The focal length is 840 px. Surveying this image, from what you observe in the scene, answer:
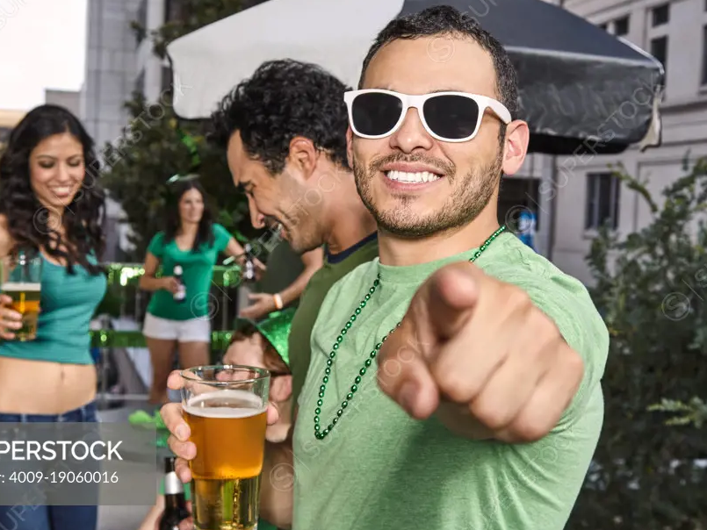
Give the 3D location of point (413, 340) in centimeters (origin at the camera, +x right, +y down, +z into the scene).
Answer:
(4, 5, 59)

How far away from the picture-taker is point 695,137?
15.7 ft

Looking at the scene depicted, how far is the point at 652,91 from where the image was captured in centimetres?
287

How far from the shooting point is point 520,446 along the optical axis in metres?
0.86

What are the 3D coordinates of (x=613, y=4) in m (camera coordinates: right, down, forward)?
(1.89, -1.90, 6.10)

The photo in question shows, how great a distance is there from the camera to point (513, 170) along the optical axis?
46.2 inches

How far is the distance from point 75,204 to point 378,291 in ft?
7.09

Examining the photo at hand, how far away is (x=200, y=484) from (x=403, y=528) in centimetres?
31

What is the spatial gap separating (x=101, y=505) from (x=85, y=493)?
6.40 ft

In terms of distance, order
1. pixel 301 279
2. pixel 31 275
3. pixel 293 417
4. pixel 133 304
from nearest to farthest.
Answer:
pixel 293 417 → pixel 31 275 → pixel 301 279 → pixel 133 304

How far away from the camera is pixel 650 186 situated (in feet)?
16.8

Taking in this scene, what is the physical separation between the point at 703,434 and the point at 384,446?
2104 millimetres

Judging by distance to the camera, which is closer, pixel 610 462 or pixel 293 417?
pixel 293 417

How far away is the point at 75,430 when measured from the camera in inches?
104

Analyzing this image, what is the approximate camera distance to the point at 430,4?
8.90ft

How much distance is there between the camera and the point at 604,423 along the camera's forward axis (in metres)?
2.86

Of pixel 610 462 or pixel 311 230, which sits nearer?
pixel 311 230

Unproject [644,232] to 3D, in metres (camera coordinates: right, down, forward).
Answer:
(1.06, -0.12, 3.05)

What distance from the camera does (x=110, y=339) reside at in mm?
6007

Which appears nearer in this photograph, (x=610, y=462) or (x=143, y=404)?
(x=610, y=462)

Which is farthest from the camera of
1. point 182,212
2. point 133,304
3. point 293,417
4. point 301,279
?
point 133,304

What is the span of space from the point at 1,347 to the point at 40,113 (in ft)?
2.59

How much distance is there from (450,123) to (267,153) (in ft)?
3.11
